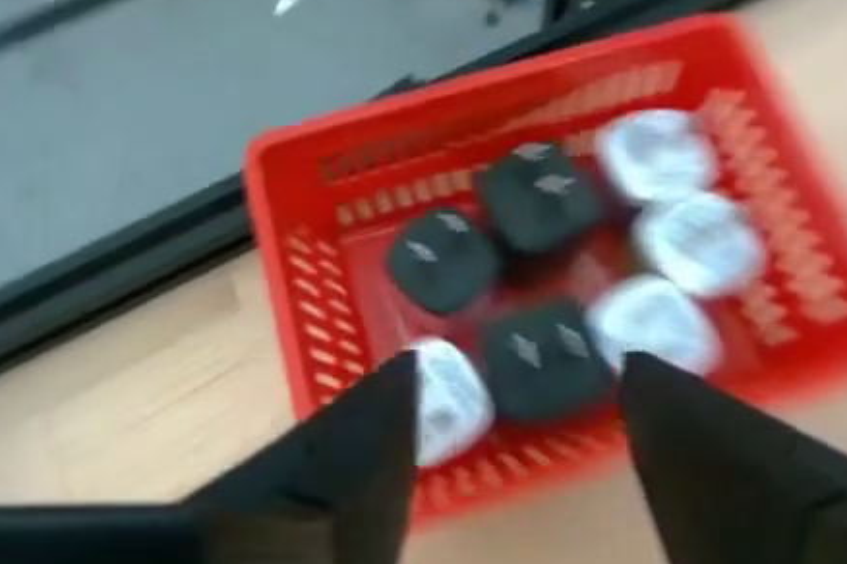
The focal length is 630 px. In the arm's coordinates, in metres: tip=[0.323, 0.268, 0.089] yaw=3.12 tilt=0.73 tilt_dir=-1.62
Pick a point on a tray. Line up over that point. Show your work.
Tray: pixel (302, 277)
Going straight down, the gripper lands at: (497, 418)
Offset right in the picture ≈ -0.053 m
Offset up in the picture ≈ 0.037 m
Picture right, in the arm's axes = (cos(yaw), sin(yaw)) = (cos(3.12), sin(3.12)) = (-1.000, 0.022)
Picture up, in the arm's axes = (-sin(yaw), cos(yaw)) = (-0.022, -1.000)
Move = offset right × picture right + offset up × picture up = -0.053 × (-1.000, 0.022) + 0.037 × (-0.022, -1.000) = (0.052, -0.038) m
Target = tip + move = (0.323, 0.268) + (0.052, -0.038) = (0.375, 0.230) m
Distance to move = √(0.052² + (-0.038)²) = 0.064 m
Lined up to begin with (within 0.02 m)? 0.064 ≥ 0.02, so no
